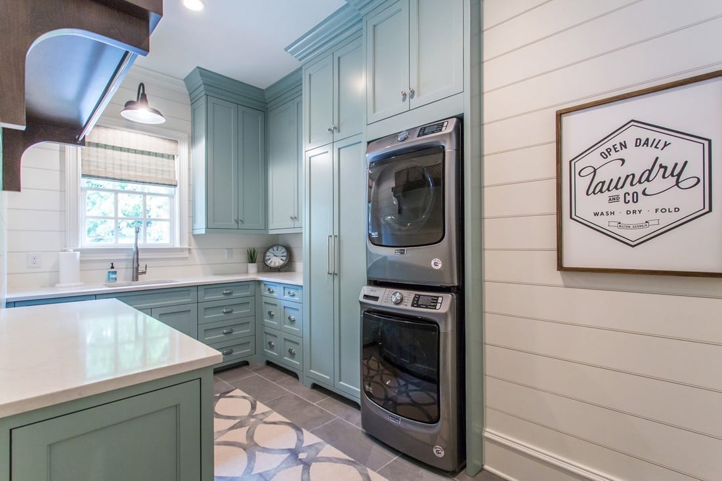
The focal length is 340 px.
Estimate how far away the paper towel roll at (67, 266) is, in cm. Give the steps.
Opposite edges: (68, 250), (69, 286)
Physical size ≈ 29.5 cm
Size in the image = √((69 - 68)² + (286 - 250)²) = 36 px
Depth = focal length · physical size / size in the image = 340 · 29.5 / 36 = 278.6 cm
